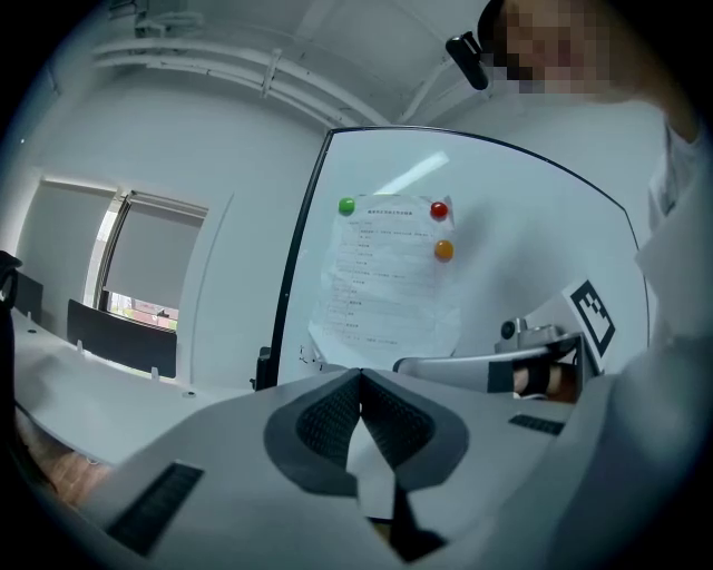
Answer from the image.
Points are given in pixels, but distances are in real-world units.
Q: What's the straight distance from point x=372, y=428 over to point x=338, y=296?
A: Somewhere around 0.174 meters.
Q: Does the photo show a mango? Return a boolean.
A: False
Q: Locate a whiteboard and estimate the distance from the camera (metres).
A: x=501, y=224, 0.239 meters
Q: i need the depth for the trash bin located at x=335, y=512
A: I don't see any trash bin in this image.
